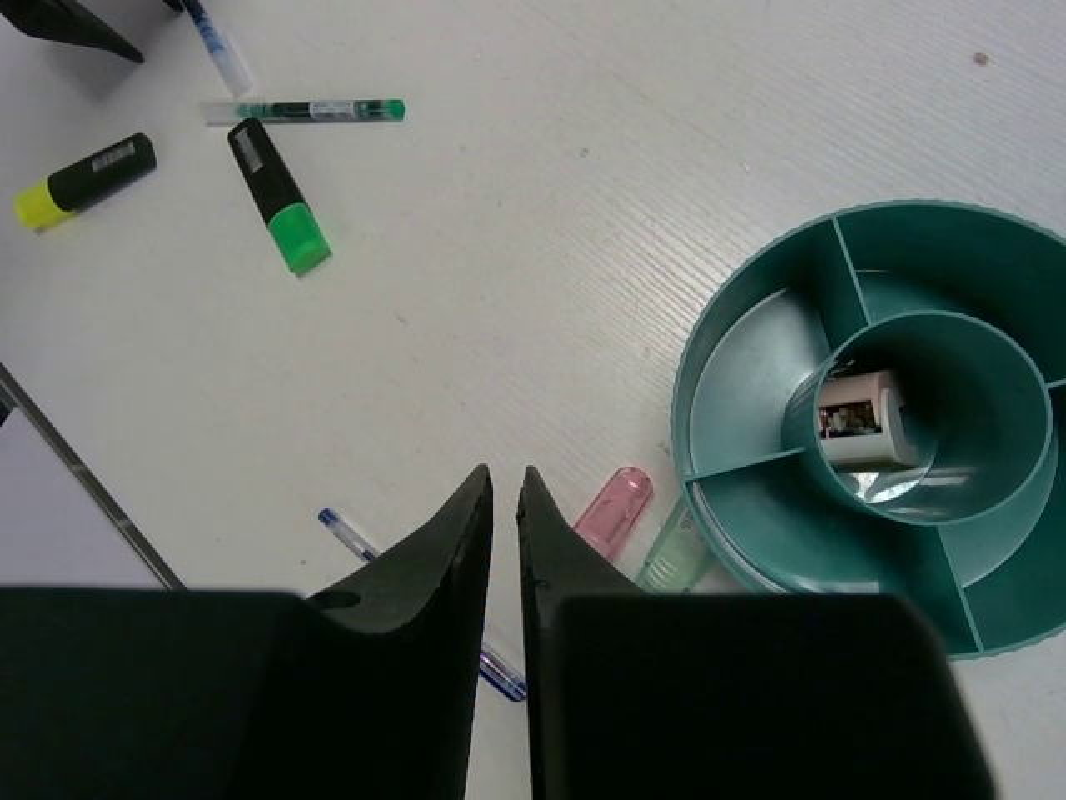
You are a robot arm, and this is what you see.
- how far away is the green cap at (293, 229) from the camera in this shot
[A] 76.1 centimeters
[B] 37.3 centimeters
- B
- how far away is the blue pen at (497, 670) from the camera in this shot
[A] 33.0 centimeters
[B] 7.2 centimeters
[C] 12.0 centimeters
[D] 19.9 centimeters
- A
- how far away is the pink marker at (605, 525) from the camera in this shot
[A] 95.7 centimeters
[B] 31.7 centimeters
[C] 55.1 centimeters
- B
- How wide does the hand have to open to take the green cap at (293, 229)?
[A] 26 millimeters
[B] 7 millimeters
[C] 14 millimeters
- A
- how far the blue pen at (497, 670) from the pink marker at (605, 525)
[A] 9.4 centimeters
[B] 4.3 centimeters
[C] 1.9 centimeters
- A
